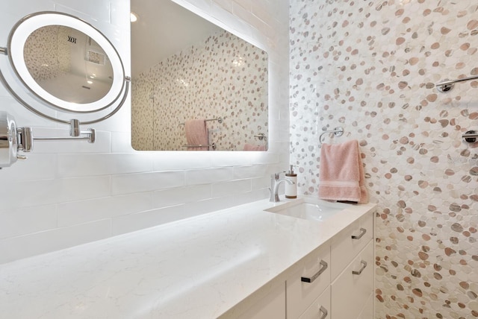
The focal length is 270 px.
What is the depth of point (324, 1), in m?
1.594
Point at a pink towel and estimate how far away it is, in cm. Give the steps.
Location: (342, 173)
Endpoints: (337, 144), (347, 200)
Apparent size = √((347 - 337)² + (200 - 144)²) = 57 px
True size ≈ 30.8 cm
Distance from the camera = focal length × true size / apparent size = 270 × 30.8 / 57 = 145.9 cm
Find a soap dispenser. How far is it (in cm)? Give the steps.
Location: (291, 185)
Endpoints: (291, 165), (291, 197)
Apparent size = 197 - 165 = 32 px
True size ≈ 18.2 cm
Distance from the camera = focal length × true size / apparent size = 270 × 18.2 / 32 = 153.6 cm
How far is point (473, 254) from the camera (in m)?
1.187
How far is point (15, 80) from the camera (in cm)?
79.3
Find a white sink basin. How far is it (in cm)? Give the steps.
Location: (308, 209)
Endpoints: (264, 209), (346, 207)
Apparent size = √((346 - 264)² + (209 - 207)²) = 82 px
True size ≈ 45.9 cm
Distance from the camera = focal length × true size / apparent size = 270 × 45.9 / 82 = 151.1 cm
